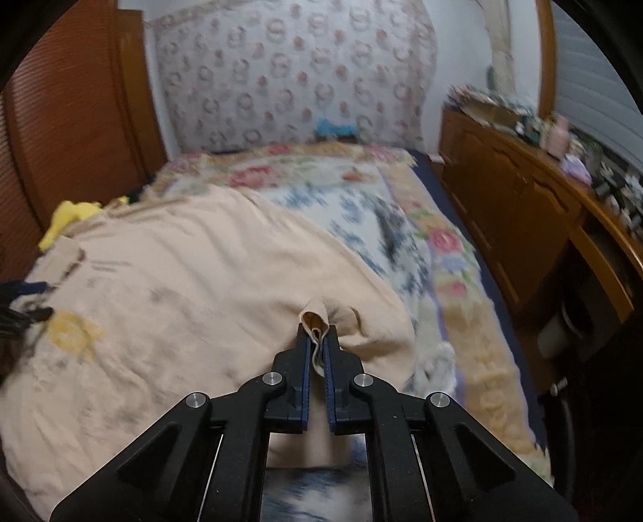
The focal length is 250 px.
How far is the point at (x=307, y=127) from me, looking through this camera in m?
1.752
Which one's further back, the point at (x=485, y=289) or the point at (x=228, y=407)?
point at (x=485, y=289)
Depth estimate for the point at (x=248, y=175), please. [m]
1.057
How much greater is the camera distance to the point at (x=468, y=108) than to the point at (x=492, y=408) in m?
0.837
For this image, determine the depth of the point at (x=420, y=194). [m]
0.855
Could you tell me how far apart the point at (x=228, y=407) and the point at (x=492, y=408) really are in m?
0.467
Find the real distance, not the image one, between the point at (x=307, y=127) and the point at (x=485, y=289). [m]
1.766
